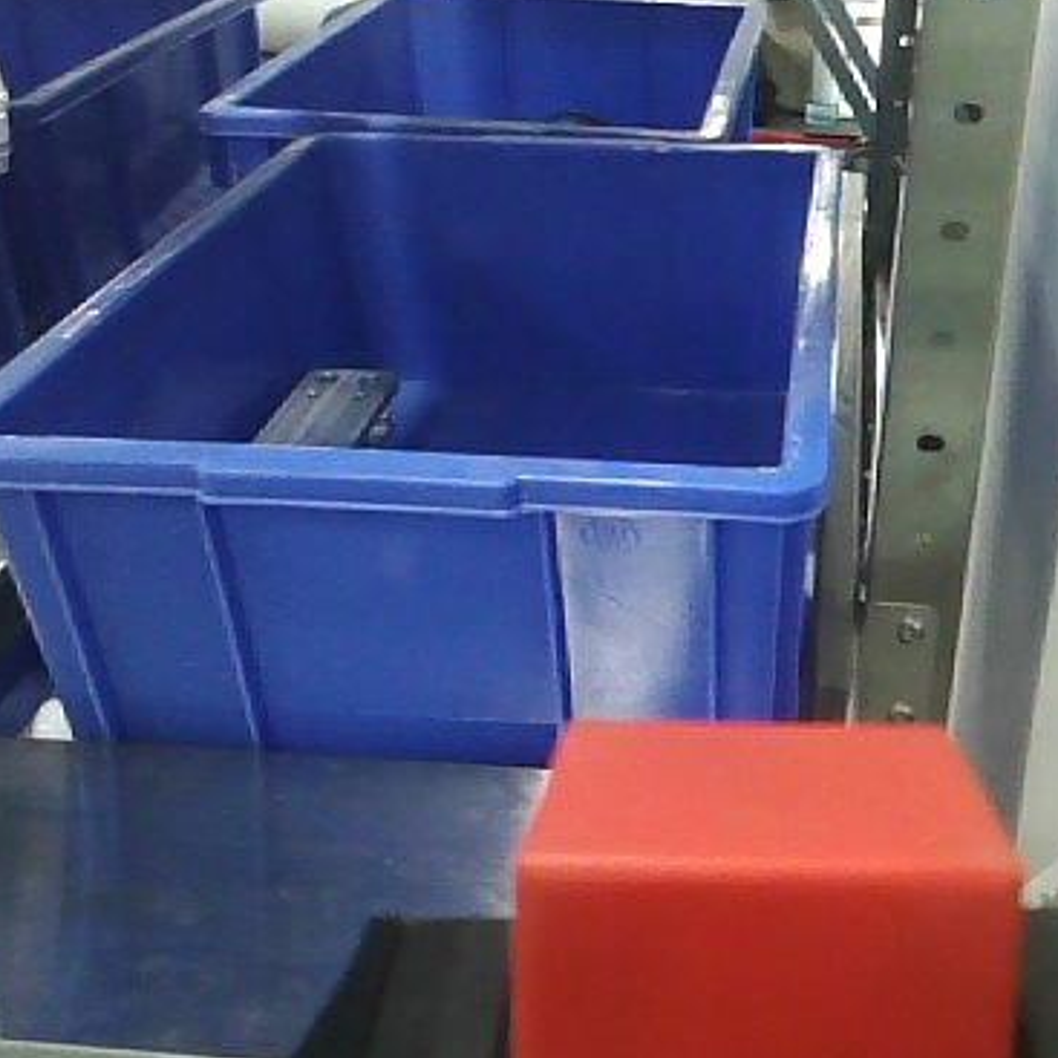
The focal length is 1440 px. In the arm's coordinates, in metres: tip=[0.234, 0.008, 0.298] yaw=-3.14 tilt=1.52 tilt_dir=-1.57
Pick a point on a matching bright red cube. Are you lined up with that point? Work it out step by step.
Matching bright red cube: at (768, 1004)
Going straight down, the gripper lands at: (745, 983)
Error right in the image ≈ 0.001 m
Error up in the image ≈ -0.026 m
Image right, in the arm's axes = (cos(yaw), sin(yaw)) = (cos(-3.14), sin(-3.14)) = (-1.000, -0.002)
Image up, in the arm's axes = (-sin(yaw), cos(yaw)) = (0.002, -1.000)
Move = error right × image right + error up × image up = 0.001 × (-1.000, -0.002) + (-0.026) × (0.002, -1.000) = (-0.001, 0.026) m
Goal = tip + move = (0.234, 0.008) + (-0.001, 0.026) = (0.233, 0.034) m
Length of the move = √((-0.001)² + 0.026²) = 0.026 m
Lined up (within 0.02 m)? 0.026 ≥ 0.02, so no
